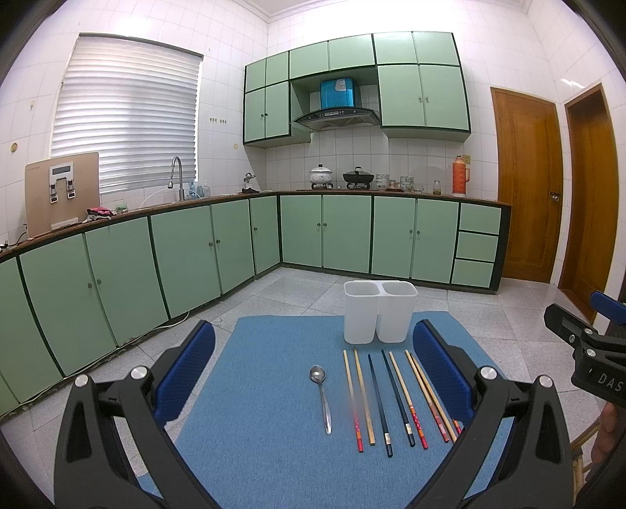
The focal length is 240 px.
### distance camera the surface at (242, 430)
0.28 meters

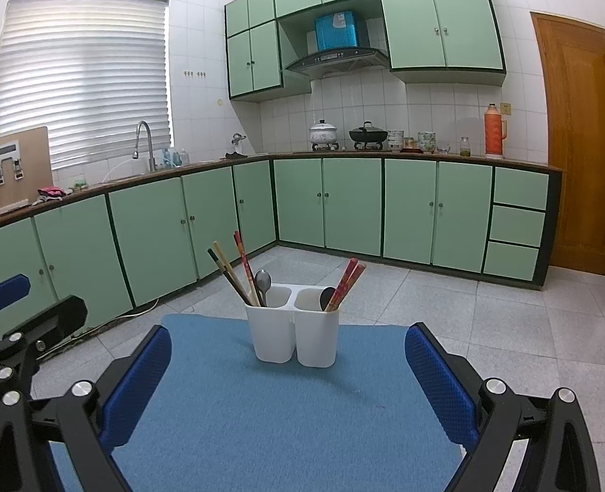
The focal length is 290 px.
### distance camera the surface at (243, 110)
2.65 meters

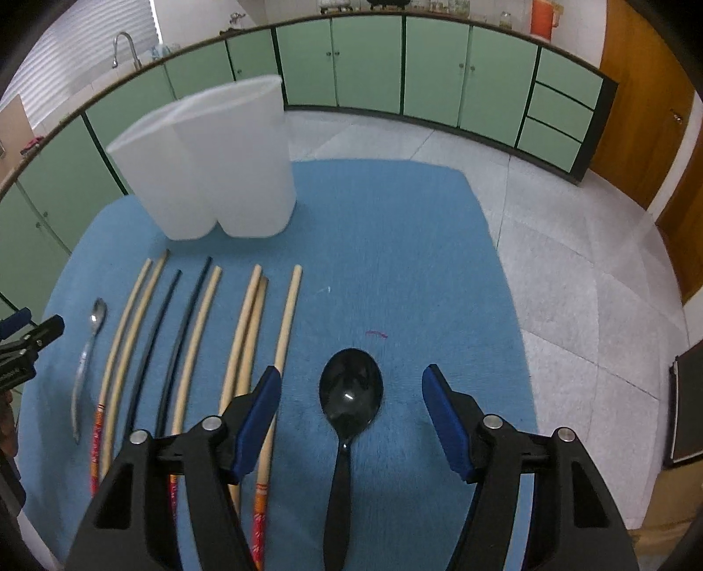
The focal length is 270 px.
### distance camera the surface at (182, 126)
0.12 meters

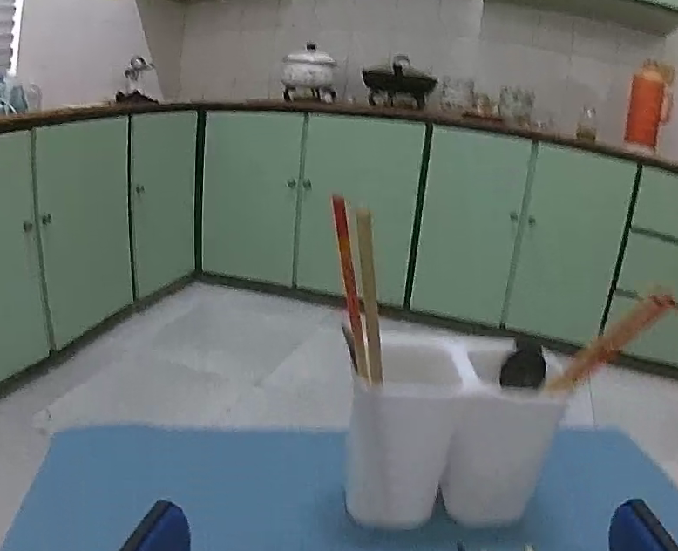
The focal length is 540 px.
### distance camera the surface at (476, 101)
1.89 meters

